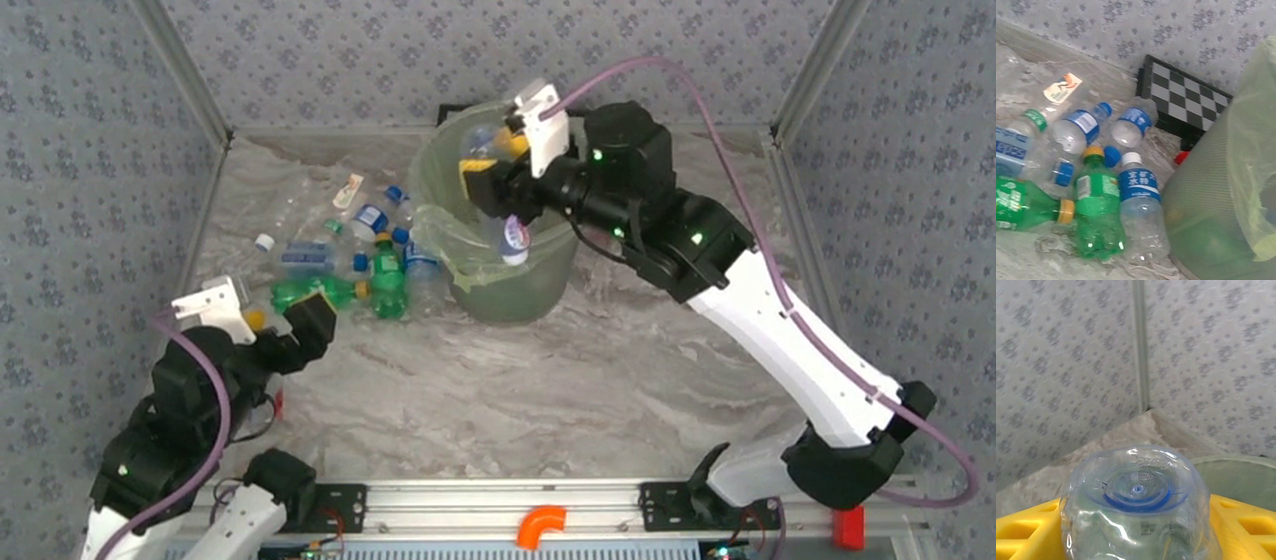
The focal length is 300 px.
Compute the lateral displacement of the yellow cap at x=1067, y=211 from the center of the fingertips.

left by 8.6 centimeters

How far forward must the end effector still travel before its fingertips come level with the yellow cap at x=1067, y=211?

23.7 centimeters

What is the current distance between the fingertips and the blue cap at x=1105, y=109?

44.4 centimeters

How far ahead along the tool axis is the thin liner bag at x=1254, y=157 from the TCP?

18.0 centimeters

